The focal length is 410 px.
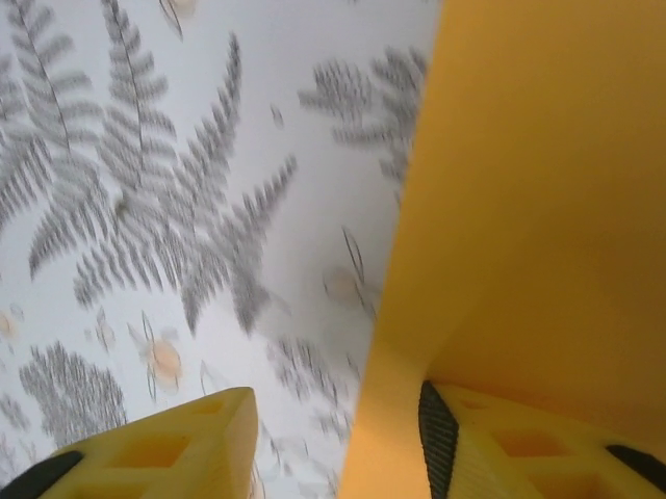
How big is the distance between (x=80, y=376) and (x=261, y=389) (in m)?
0.079

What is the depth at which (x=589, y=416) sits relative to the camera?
0.082m

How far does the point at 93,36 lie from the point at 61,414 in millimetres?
142

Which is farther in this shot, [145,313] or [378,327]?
[145,313]

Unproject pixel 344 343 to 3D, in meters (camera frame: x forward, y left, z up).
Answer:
(0.100, -0.002, -0.023)

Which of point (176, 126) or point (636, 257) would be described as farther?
point (176, 126)

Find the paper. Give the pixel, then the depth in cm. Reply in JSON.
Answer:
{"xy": [542, 187], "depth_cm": 7.3}

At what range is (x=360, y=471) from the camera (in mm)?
112

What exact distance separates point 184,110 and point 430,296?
0.234 feet

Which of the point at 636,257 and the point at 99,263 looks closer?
the point at 636,257

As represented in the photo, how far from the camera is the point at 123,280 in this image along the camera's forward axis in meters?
0.122

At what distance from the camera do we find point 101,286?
0.416 feet

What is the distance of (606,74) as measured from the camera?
6.5 centimetres

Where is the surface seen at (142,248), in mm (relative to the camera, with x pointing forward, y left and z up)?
(115, 55, 0)

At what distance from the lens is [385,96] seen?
7.9 cm

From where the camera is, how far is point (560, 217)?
73mm

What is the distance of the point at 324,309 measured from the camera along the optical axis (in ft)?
0.326
